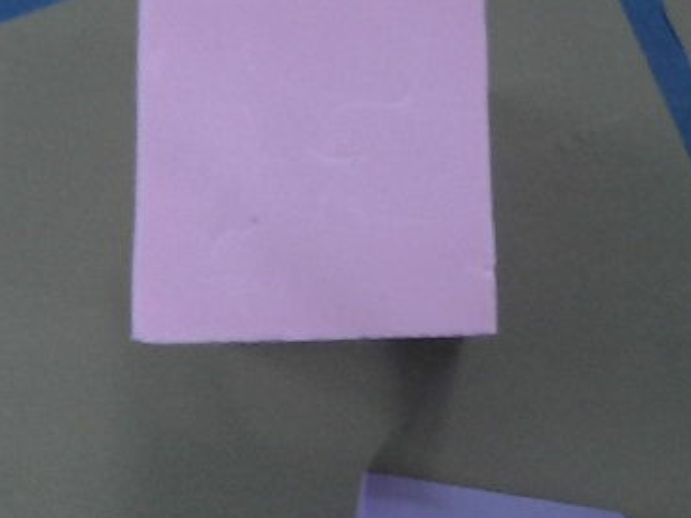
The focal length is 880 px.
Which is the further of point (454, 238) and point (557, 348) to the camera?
point (557, 348)

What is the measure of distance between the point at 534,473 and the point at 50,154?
0.136m

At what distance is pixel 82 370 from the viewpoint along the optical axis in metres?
0.211

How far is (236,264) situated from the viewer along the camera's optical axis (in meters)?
0.149

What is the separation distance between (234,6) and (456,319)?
0.218ft

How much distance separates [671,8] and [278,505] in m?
0.153

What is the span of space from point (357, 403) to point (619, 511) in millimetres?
66

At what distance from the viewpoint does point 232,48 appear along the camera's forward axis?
0.153 m

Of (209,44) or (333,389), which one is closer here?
(209,44)

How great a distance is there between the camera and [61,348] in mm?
212

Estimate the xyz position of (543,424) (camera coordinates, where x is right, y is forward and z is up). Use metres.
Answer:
(0.046, 0.205, -0.039)

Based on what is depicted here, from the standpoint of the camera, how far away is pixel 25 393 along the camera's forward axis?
0.212 m

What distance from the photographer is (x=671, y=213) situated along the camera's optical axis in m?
0.207

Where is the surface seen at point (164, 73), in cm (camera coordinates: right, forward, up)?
(-3.1, 15.3, 3.2)

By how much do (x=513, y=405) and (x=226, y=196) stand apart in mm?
92

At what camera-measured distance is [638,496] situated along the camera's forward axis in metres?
0.202

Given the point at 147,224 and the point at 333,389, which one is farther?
the point at 333,389

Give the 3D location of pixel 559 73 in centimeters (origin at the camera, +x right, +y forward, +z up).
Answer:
(5.2, 21.1, 4.6)

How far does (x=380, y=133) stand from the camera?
0.494 feet

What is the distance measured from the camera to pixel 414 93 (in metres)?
0.151
